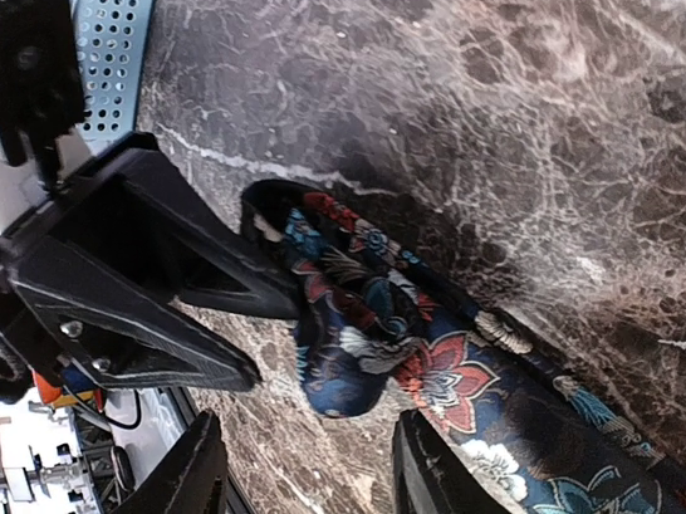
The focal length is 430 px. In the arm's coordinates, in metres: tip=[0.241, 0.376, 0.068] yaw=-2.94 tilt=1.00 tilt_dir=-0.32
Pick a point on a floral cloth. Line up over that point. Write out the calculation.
Floral cloth: at (385, 318)
Going straight down, the gripper lands at: (380, 403)
Gap right in the picture ~ -0.009 m
Gap up in the picture ~ 0.021 m
Picture right, in the arm's axes = (cos(yaw), sin(yaw)) = (cos(-2.94), sin(-2.94)) = (-0.980, -0.200)
Picture up, in the arm's axes = (-sin(yaw), cos(yaw)) = (0.200, -0.980)
Move = gap right * picture right + gap up * picture up = -0.009 * (-0.980, -0.200) + 0.021 * (0.200, -0.980) = (0.013, -0.019) m
New position = tip + move = (0.241, 0.376) + (0.013, -0.019) = (0.254, 0.357) m
Length of the move = sqrt(0.013**2 + (-0.019)**2) = 0.023 m
Lined up before the move (within 0.02 m)? 0.023 >= 0.02, so no
